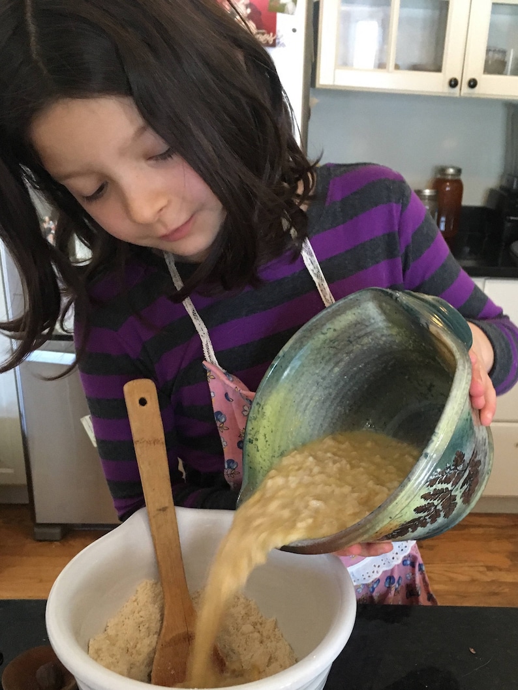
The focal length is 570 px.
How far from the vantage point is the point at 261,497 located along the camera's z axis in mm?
531

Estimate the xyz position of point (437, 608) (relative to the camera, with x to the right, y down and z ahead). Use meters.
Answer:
(0.19, 0.28, 0.61)

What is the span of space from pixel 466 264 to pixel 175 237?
1.23m

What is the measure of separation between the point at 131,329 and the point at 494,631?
1.71 feet

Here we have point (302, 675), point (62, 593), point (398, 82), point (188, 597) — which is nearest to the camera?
point (302, 675)

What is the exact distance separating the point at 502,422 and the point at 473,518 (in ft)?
1.25

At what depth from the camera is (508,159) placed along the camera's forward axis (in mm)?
2041

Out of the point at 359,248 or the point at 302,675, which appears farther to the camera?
the point at 359,248

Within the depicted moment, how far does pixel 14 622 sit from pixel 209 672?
0.72ft

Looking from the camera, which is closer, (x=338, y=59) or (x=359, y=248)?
(x=359, y=248)

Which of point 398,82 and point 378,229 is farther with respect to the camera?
point 398,82

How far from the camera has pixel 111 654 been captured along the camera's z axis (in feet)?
1.70

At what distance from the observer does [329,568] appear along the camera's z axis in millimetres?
512

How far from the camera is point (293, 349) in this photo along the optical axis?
56cm

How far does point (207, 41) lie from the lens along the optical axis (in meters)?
0.52

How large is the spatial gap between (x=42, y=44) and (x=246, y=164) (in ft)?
0.69

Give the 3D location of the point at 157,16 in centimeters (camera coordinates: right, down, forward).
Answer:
(-9, -28, 49)

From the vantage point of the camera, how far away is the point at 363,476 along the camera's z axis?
558 mm

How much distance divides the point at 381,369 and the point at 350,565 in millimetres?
275

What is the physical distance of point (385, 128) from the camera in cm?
202

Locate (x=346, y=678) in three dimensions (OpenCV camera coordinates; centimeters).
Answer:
(8, 31, 53)

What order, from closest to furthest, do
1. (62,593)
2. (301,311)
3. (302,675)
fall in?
(302,675)
(62,593)
(301,311)

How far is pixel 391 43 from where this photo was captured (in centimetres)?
164
